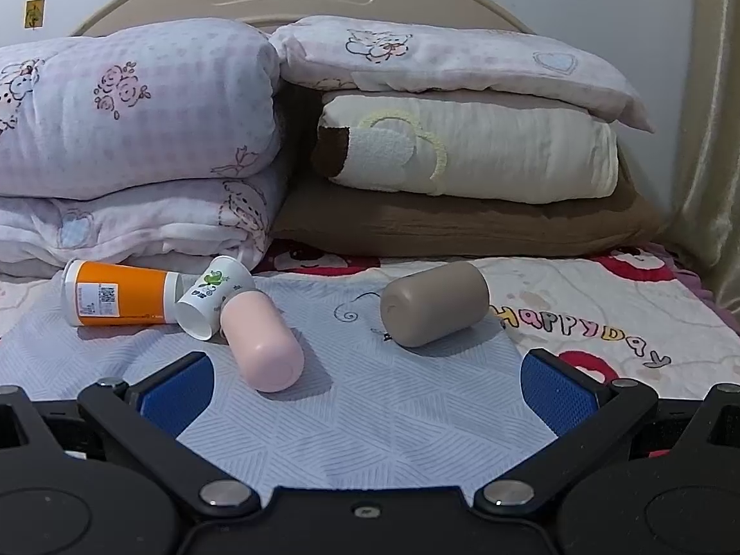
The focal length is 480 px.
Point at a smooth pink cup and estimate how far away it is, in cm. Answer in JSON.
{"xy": [266, 350], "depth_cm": 42.4}
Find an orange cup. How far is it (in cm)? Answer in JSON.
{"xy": [101, 295], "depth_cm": 48.0}
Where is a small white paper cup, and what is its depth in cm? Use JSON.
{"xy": [198, 312], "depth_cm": 49.0}
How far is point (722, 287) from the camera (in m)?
0.983
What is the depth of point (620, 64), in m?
1.116
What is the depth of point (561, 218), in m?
0.754
